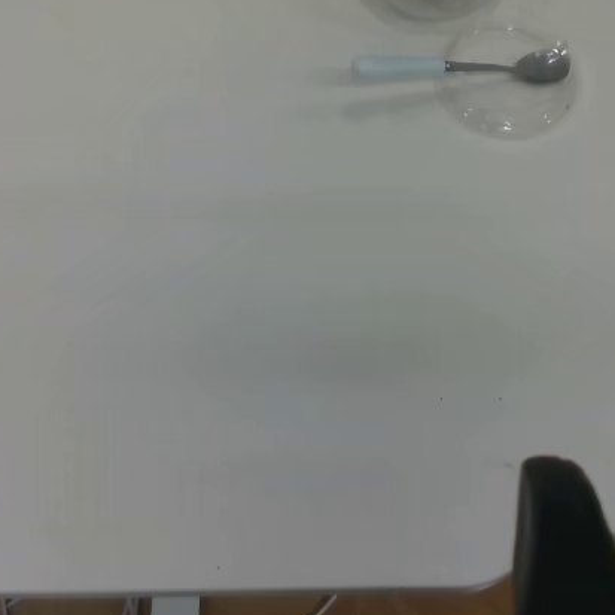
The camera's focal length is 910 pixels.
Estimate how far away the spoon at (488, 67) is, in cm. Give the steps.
Real size ≈ 13.9 cm
Edges: (355, 75), (571, 63)
Apparent size = √((571 - 355)² + (75 - 63)²) = 216 px
Depth = focal length × real size / apparent size = 910 × 13.9 / 216 = 58.6 cm
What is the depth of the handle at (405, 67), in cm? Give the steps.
Real size ≈ 6.0 cm
Edges: (352, 67), (445, 67)
Apparent size = 445 - 352 = 93 px
Depth = focal length × real size / apparent size = 910 × 6.0 / 93 = 58.7 cm
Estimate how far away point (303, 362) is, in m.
0.504
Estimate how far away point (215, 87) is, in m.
0.581
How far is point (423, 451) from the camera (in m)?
0.485
